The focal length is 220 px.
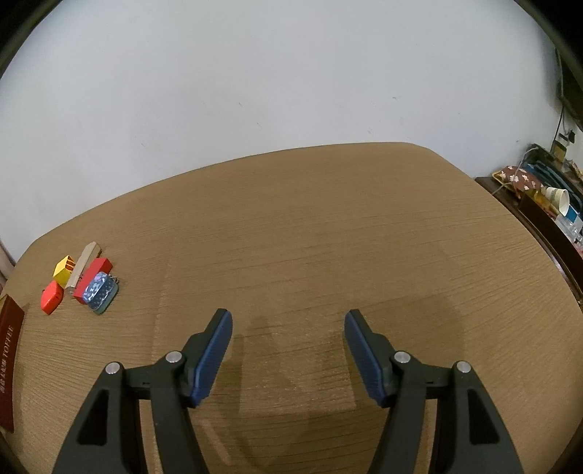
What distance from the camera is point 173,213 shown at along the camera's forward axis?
0.294 metres

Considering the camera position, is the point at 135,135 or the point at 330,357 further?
the point at 135,135

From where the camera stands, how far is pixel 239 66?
29.6cm

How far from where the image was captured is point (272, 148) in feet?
1.398

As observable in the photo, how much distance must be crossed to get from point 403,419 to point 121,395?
9.3 centimetres

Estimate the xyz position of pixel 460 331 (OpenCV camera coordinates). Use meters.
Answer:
(0.146, 0.067, 0.142)

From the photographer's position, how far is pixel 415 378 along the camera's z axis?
6.2 cm

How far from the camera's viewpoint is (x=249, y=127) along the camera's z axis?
1.268ft

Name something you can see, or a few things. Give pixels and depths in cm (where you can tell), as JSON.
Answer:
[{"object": "red rounded case", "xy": [51, 297]}, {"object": "brown wood-grain table", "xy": [309, 248], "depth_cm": 22.2}, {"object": "dark sideboard", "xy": [535, 218]}, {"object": "blue patterned tin", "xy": [100, 297], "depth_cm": 17.8}, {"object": "red box", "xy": [91, 280]}, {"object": "yellow cube", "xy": [65, 269]}]

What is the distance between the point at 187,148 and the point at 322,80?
300 millimetres

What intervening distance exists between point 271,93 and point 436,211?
0.349 m

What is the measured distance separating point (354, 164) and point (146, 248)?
1.115 ft

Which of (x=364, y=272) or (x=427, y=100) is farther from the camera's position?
(x=427, y=100)

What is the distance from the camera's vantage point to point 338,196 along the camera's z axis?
0.282 meters

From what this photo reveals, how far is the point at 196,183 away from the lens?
1.146 ft

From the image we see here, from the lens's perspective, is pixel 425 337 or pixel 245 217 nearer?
pixel 425 337

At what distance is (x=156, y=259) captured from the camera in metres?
0.231

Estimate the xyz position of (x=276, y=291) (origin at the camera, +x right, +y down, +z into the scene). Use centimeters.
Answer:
(-1.1, 3.4, 19.1)
